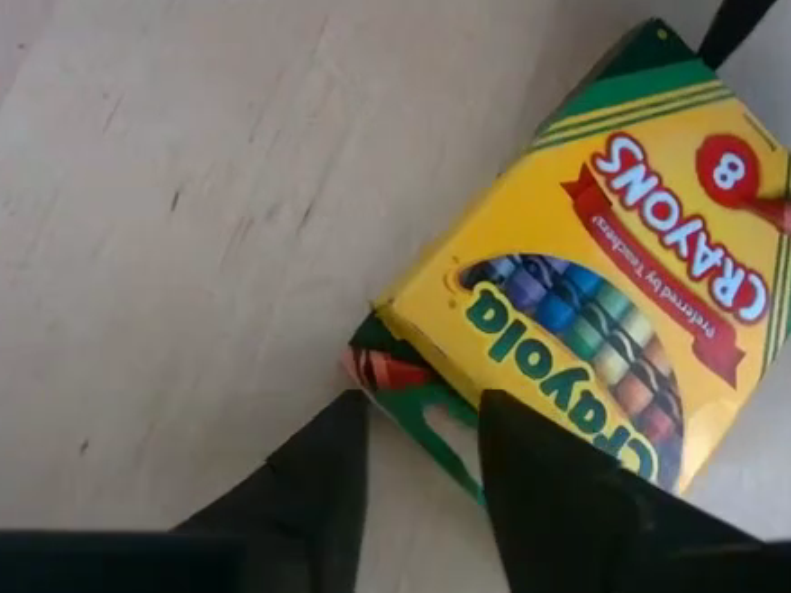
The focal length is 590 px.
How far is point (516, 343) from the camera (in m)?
0.11
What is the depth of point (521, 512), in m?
0.08
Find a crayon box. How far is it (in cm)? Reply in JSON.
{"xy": [608, 294], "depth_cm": 11.7}
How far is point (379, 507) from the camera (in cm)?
11.0
